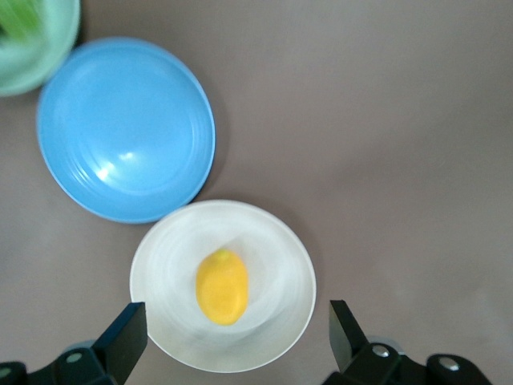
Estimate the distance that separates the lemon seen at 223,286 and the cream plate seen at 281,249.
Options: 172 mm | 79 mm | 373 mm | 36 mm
79 mm
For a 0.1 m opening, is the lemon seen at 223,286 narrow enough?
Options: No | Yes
Yes
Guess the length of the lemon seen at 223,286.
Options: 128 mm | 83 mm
83 mm
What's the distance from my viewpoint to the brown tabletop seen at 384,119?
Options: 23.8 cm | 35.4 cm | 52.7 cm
35.4 cm
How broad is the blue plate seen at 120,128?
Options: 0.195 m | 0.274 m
0.195 m
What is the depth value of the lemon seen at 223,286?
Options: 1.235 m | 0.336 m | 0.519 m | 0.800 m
0.336 m
